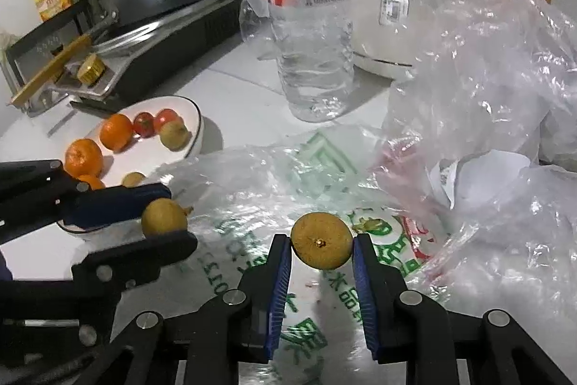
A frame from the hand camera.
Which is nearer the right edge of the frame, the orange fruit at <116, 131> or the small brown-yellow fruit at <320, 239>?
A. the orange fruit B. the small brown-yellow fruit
B
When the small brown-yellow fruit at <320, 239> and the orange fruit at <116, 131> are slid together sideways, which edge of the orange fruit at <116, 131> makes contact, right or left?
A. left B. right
B
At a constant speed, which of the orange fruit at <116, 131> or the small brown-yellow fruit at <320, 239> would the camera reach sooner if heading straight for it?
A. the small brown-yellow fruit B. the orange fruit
A
